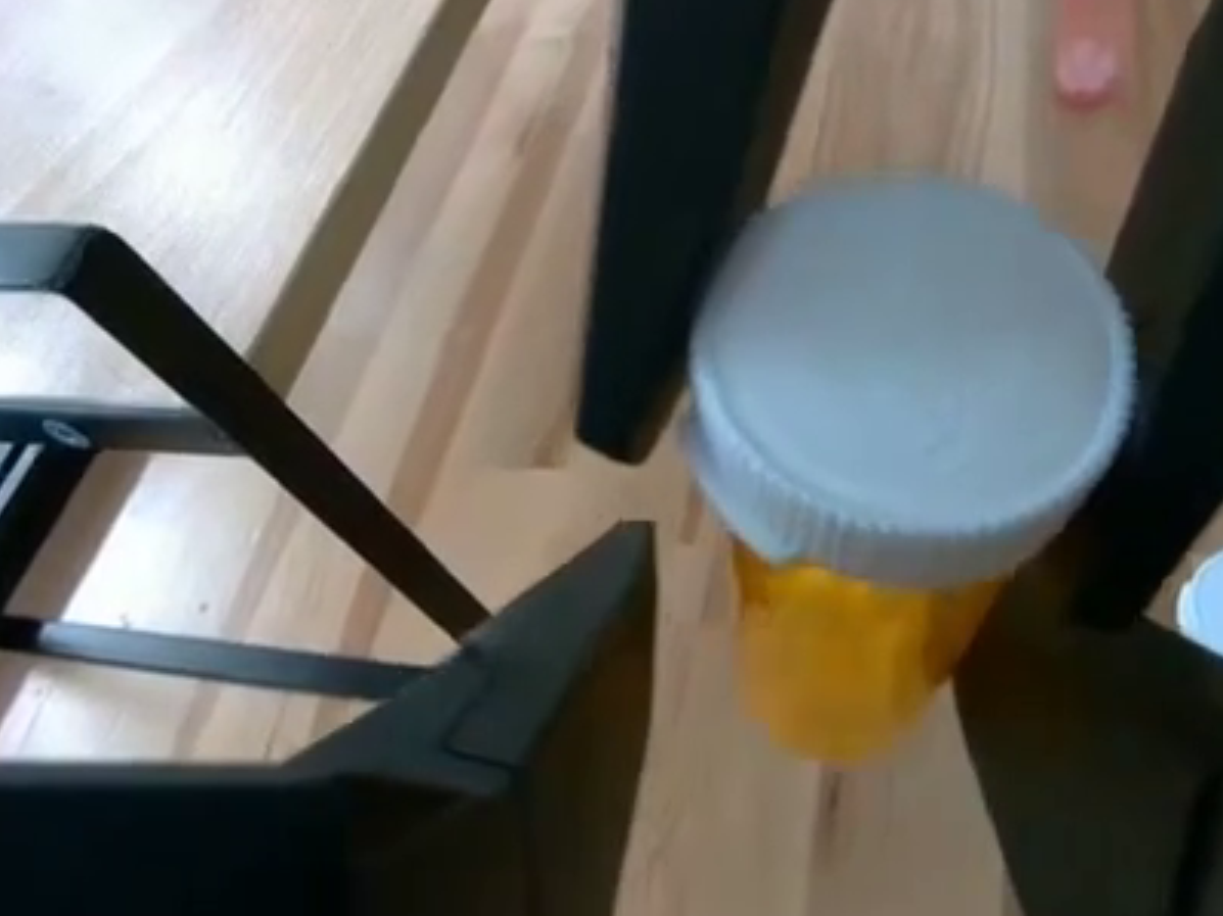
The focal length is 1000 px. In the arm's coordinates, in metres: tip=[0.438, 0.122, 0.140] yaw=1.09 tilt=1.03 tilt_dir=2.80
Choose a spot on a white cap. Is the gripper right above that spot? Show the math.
White cap: at (914, 350)
Going straight down, the gripper lands at: (818, 573)
Error right in the picture ≈ 0.014 m
Error up in the picture ≈ -0.013 m (as if seen from straight overhead; perspective puts the point's pixel above the landing spot)
Picture right, in the arm's axes = (cos(yaw), sin(yaw)) = (cos(1.09), sin(1.09)) = (0.462, 0.887)
Picture up, in the arm's axes = (-sin(yaw), cos(yaw)) = (-0.887, 0.462)
Move = error right · picture right + error up · picture up = 0.014 · (0.462, 0.887) + (-0.013) · (-0.887, 0.462) = (0.018, 0.006) m
Goal = tip + move = (0.438, 0.122) + (0.018, 0.006) = (0.456, 0.128) m
Length of the move = √(0.018² + 0.006²) = 0.019 m
Lined up (within 0.02 m)? 0.019 < 0.02, so yes
